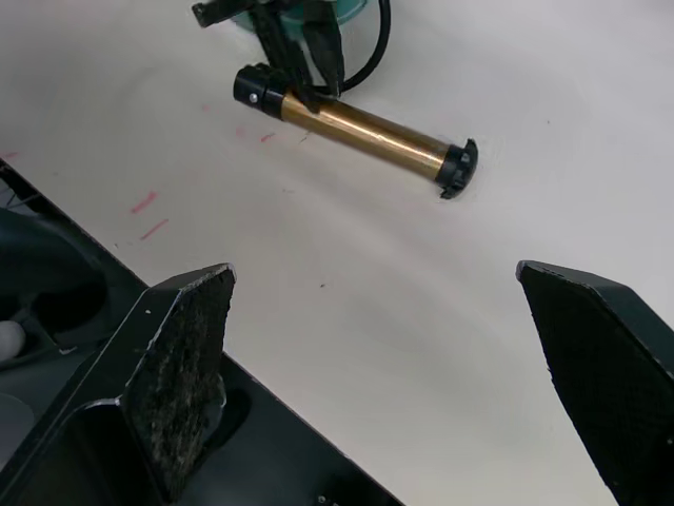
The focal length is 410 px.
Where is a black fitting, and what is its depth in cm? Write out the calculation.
Position in the image: (459, 166)
Edges: (445, 198), (470, 139)
Apparent span = sqrt((470 - 445)^2 + (198 - 139)^2) = 64 px
Physical span: about 4.6 cm
Depth = focal length * physical span / apparent span = 410 * 4.6 / 64 = 29.5 cm
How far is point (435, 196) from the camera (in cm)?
30.9
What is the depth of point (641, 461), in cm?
6.3
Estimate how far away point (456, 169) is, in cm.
28.6
